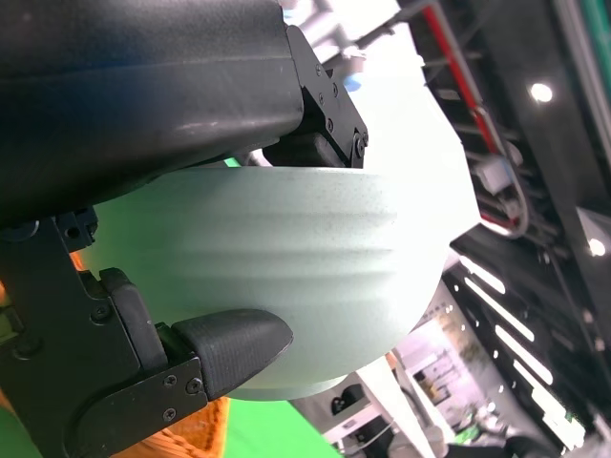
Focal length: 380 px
Question: Roughly how far is pixel (493, 287) from pixel (183, 178) in the actual scene? (Unit: feet)
Answer: About 20.5 ft.

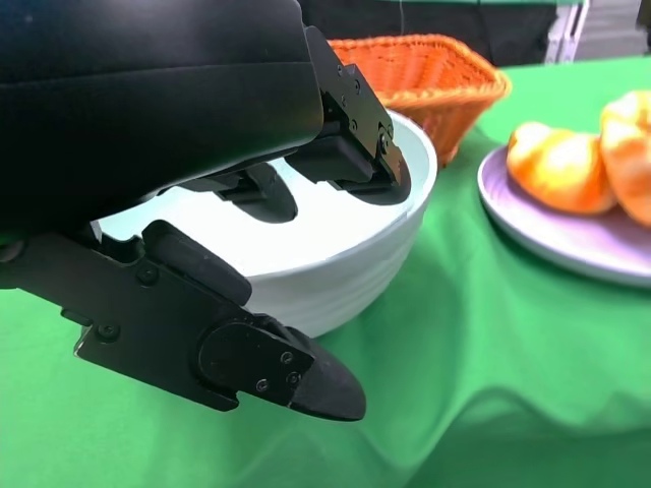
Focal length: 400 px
Question: Roughly how far is pixel (569, 176) from pixel (246, 439) in the actual scene? (Unit: feet)
Answer: About 1.0 ft.

